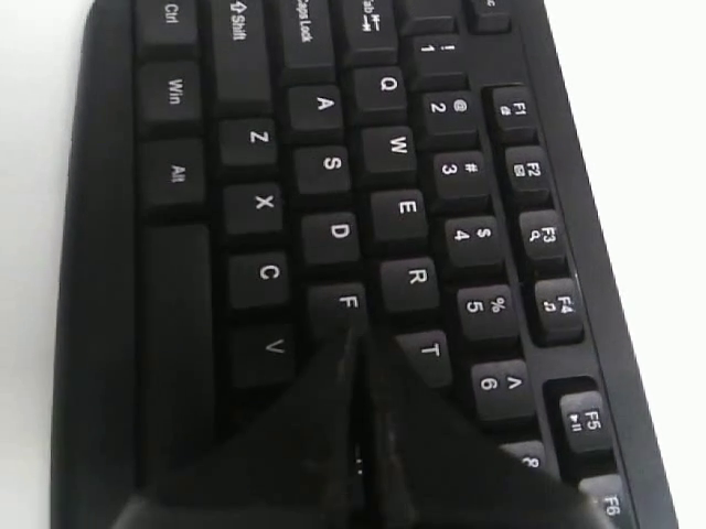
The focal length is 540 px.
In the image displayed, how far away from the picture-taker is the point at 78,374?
13.0cm

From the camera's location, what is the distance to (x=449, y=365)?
0.441ft

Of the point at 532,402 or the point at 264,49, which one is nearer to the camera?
the point at 532,402

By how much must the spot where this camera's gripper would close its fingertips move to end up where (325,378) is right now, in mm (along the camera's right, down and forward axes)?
(-6, -11, -30)

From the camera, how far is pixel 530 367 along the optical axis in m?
0.139

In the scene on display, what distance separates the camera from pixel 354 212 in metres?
0.146

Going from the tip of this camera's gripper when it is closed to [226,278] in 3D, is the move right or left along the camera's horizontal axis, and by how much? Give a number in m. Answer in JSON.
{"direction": "left", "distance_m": 0.033}

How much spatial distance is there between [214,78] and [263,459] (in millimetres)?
114

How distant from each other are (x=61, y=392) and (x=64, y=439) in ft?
0.035

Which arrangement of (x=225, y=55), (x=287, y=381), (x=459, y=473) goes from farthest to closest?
(x=225, y=55), (x=287, y=381), (x=459, y=473)

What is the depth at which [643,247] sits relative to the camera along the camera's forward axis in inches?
6.65

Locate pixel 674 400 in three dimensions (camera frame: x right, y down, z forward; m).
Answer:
(0.092, 0.045, 0.157)

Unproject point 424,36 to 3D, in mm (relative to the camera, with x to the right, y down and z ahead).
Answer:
(21, -61, 162)

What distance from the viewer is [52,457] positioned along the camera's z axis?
0.423 feet

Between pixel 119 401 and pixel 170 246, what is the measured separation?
0.125ft

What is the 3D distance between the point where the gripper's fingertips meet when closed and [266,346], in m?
0.026

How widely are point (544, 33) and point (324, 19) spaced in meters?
0.069

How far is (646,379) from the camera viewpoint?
158 millimetres

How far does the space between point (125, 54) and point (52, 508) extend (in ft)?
0.385

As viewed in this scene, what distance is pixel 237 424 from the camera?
12.6cm

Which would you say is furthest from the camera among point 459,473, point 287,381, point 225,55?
point 225,55

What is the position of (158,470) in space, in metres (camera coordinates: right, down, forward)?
(-0.043, 0.051, 0.123)

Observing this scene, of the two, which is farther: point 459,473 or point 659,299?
point 659,299

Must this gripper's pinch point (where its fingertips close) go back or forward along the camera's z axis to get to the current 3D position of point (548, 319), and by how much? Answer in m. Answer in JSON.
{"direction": "forward", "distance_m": 0.020}

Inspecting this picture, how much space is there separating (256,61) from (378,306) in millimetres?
77

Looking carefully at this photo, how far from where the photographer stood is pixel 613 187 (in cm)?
17.3
